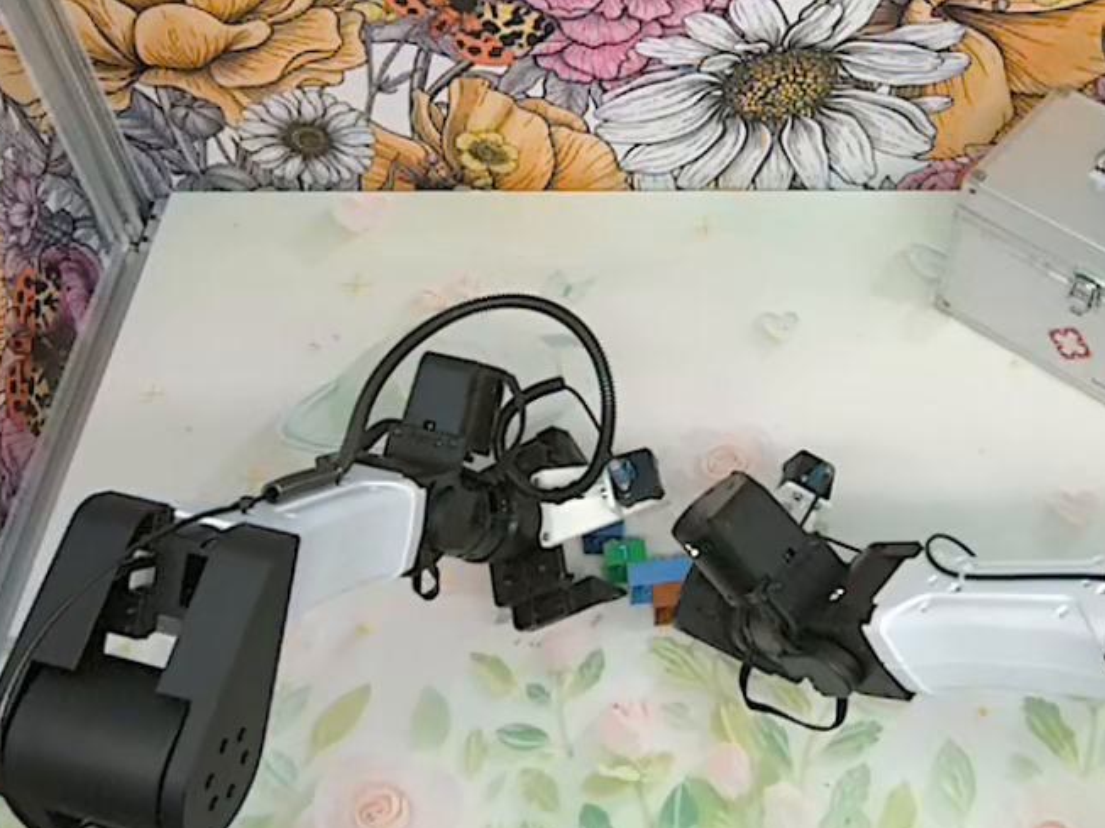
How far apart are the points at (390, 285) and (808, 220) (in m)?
0.407
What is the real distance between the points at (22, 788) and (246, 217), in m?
0.819
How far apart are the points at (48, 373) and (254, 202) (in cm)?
24.7
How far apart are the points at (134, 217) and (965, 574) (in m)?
0.938
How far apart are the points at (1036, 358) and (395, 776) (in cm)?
61.9
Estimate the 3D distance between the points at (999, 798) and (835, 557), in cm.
25.2
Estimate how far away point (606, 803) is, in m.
0.876
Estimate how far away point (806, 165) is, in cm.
125.3
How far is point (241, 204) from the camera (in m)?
1.253
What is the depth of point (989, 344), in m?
1.140
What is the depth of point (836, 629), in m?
0.701
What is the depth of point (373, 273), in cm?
118.9
